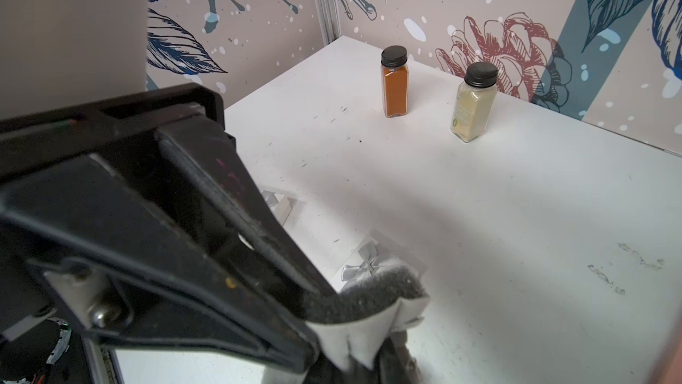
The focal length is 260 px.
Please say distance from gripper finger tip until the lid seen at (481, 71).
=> 0.396 m.
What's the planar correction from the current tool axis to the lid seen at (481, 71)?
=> 0.177 m right and 0.077 m up.
